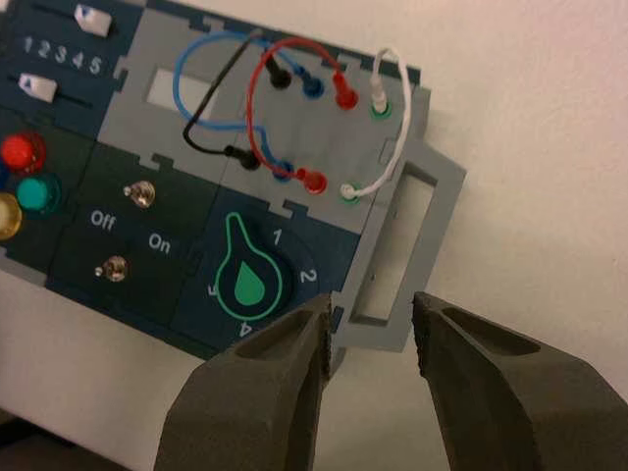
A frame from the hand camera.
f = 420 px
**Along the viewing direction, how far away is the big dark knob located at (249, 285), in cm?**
25.1 centimetres

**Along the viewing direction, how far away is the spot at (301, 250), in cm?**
26.6 centimetres

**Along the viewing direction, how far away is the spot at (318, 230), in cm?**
26.4 centimetres

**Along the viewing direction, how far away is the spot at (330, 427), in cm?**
33.8 centimetres

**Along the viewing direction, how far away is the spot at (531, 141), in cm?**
31.7 centimetres

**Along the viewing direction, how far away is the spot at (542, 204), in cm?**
31.3 centimetres

